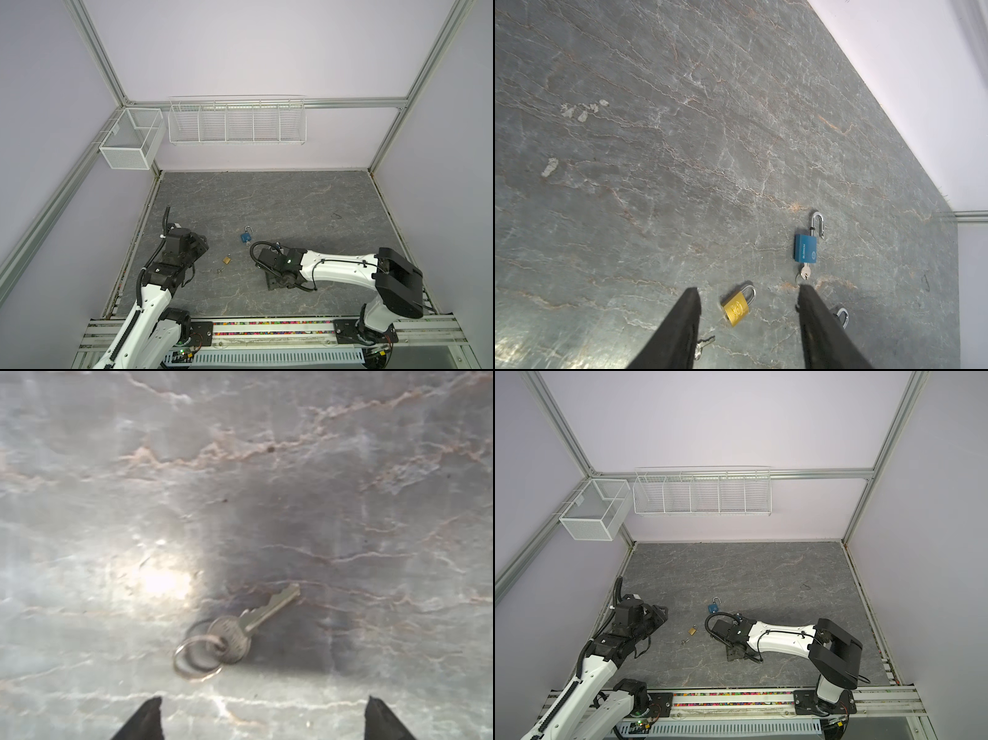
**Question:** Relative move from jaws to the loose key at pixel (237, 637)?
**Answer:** 0.8cm left / 0.3cm up / 2.9cm forward

